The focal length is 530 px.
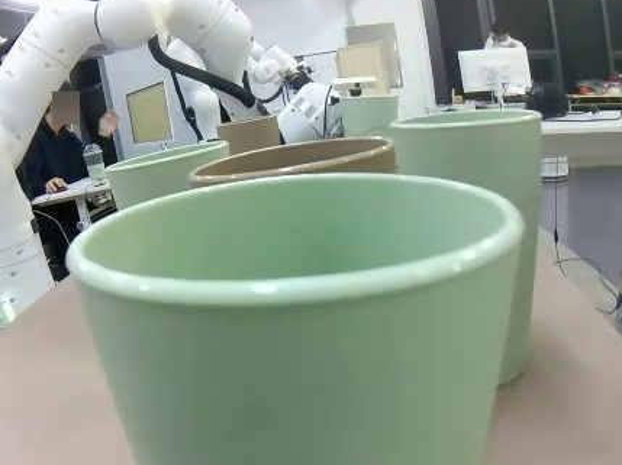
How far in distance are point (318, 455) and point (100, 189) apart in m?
2.523

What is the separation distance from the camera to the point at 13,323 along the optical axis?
0.537m

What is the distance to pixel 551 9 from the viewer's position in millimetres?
5788

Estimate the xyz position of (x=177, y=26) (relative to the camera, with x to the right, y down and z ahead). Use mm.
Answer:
(-222, -356, 823)

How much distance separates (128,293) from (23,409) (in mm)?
370

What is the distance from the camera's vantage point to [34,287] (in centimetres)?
79.3

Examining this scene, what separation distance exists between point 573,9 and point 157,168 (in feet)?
23.156

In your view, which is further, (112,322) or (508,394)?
(508,394)

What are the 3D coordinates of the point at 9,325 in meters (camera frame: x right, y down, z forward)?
(-0.355, 0.103, 0.533)

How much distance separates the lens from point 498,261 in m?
0.068

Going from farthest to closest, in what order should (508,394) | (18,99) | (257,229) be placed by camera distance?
(18,99)
(508,394)
(257,229)

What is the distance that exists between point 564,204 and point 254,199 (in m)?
4.157

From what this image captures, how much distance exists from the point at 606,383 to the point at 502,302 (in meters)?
0.270

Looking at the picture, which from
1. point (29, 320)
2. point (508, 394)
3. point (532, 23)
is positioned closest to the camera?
point (508, 394)

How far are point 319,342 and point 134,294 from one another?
0.024 m

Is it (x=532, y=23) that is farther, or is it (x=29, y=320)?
(x=532, y=23)

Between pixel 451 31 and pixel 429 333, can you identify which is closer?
pixel 429 333

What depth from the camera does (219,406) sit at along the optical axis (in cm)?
6.3

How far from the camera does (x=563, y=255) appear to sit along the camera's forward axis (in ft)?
9.059

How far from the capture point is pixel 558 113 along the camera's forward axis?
182.4 cm

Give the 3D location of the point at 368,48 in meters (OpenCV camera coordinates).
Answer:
(0.261, -0.816, 2.198)

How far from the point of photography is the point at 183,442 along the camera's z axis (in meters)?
0.067

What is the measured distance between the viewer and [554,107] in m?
1.815
